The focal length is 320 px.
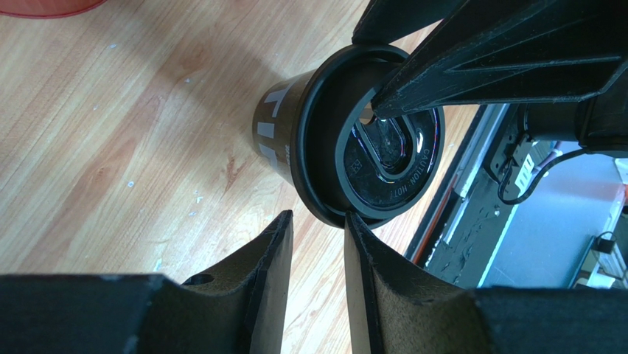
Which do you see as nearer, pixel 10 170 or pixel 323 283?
pixel 10 170

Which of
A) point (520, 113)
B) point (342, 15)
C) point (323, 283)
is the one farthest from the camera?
point (520, 113)

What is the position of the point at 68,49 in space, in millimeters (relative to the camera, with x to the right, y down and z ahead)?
(-126, -66, 159)

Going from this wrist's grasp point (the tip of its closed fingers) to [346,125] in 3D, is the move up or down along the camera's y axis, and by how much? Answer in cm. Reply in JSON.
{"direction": "up", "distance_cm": 4.0}

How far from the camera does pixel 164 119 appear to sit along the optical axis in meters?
0.188

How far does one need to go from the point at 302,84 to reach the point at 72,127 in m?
0.123

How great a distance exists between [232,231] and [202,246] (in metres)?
0.022

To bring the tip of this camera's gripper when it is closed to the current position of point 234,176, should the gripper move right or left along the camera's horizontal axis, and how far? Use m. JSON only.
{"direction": "left", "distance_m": 0.056}

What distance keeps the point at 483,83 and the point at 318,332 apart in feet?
0.807

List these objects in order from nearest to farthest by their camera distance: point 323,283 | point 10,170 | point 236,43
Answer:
point 10,170 → point 236,43 → point 323,283

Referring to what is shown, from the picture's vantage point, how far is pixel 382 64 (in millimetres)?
141

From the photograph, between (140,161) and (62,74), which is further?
(140,161)

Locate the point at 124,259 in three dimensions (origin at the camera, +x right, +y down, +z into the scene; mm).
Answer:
(-116, 47, 189)

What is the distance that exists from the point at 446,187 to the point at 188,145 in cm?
27.8

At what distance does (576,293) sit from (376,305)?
0.040 meters

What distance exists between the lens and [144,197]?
0.620 feet

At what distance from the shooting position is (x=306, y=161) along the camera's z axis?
13.8cm

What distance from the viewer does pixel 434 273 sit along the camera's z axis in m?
0.363

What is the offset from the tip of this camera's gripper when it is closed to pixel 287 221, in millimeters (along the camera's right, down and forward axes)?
(-11, -2, -22)

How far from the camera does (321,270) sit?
0.273 meters

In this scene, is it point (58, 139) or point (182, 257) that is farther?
point (182, 257)

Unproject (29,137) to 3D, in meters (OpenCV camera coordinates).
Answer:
(-0.144, -0.021, 0.156)

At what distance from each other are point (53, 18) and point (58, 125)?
0.051 metres

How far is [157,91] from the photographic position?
0.602 ft

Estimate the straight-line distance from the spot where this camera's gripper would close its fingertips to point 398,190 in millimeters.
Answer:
42

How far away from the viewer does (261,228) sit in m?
0.235

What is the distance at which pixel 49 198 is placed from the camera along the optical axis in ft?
0.540
